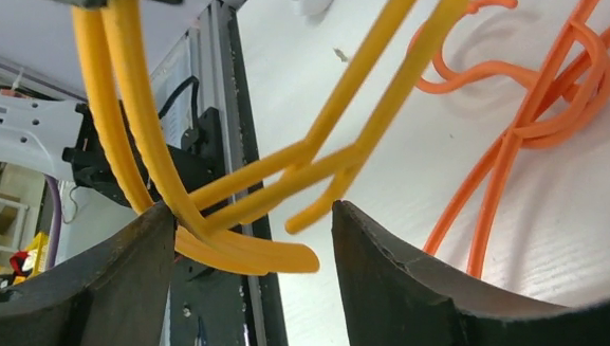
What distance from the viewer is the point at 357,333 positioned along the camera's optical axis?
117mm

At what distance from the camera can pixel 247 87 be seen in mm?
511

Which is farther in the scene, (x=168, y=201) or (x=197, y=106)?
(x=197, y=106)

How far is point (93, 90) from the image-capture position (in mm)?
101

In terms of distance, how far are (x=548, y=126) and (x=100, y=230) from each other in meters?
0.637

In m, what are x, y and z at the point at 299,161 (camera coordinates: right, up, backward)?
(-0.002, 0.004, -0.158)

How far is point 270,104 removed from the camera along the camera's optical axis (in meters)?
0.465

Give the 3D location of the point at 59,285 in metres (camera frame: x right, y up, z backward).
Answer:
(-0.043, -0.020, -0.077)

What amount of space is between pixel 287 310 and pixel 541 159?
0.681 feet

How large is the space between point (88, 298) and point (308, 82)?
1.237 feet

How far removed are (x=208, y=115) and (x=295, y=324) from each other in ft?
0.907

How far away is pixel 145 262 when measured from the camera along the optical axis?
0.107 m

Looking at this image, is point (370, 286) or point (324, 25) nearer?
point (370, 286)

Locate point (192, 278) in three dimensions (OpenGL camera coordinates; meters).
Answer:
(-0.113, -0.105, -0.451)

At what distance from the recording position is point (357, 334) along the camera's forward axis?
0.117m

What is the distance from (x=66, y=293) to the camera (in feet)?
0.235

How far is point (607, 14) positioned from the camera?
0.259m

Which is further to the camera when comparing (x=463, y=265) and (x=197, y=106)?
(x=197, y=106)

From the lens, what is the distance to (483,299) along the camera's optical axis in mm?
74

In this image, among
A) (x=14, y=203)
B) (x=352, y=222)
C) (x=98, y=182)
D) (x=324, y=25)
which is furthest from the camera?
(x=14, y=203)

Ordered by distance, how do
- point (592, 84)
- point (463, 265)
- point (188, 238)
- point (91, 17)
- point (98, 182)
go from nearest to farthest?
point (91, 17)
point (188, 238)
point (592, 84)
point (463, 265)
point (98, 182)

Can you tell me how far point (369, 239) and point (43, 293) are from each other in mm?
69

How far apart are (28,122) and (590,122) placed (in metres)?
0.403
